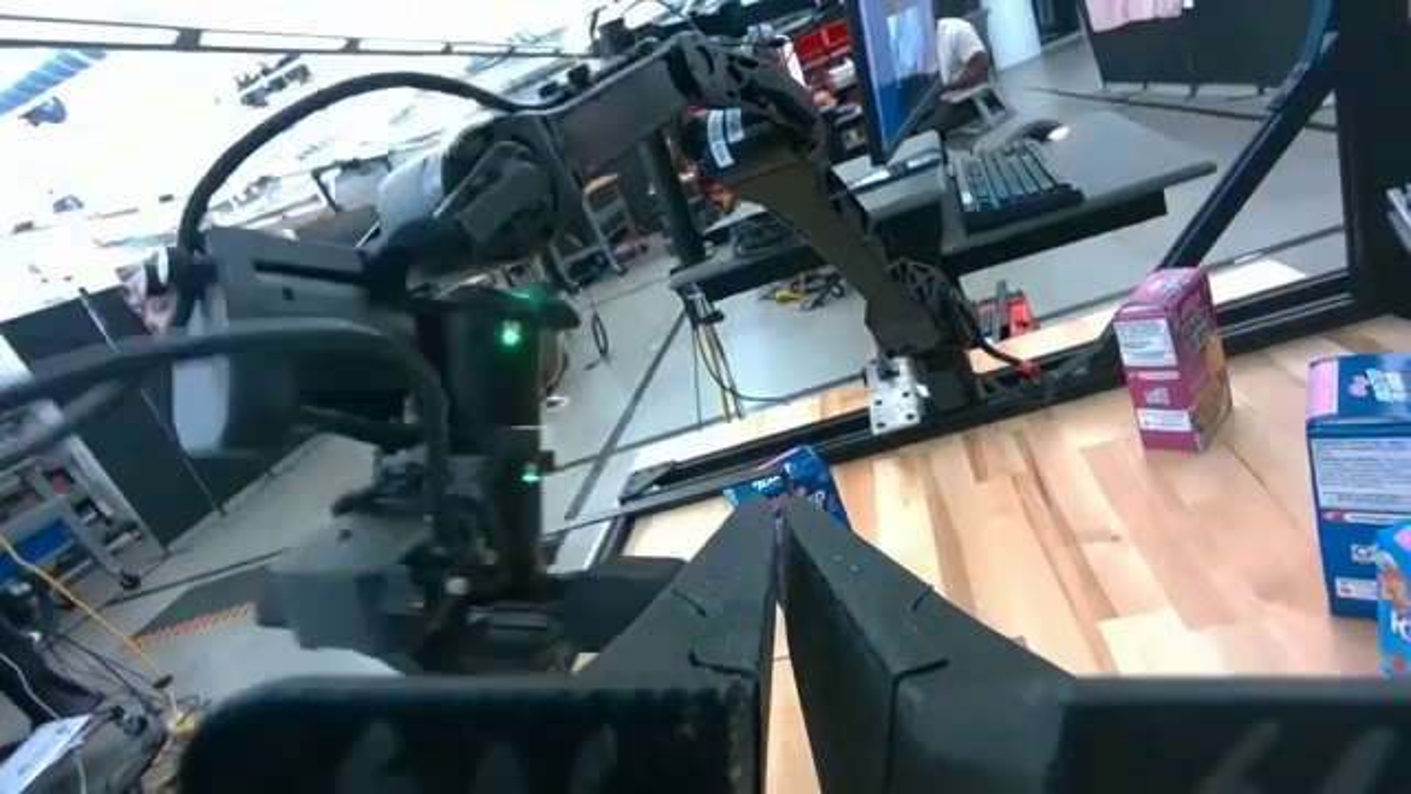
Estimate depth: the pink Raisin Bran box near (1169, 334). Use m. 0.508 m.
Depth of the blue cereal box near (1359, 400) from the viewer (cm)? 34.4 cm.
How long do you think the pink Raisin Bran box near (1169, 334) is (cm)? 13.8 cm.
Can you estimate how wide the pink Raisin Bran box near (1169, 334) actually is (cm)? 7.9 cm.
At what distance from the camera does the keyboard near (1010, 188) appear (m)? 1.076 m.
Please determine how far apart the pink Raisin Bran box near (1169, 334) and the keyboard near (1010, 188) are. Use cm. 64.4 cm.
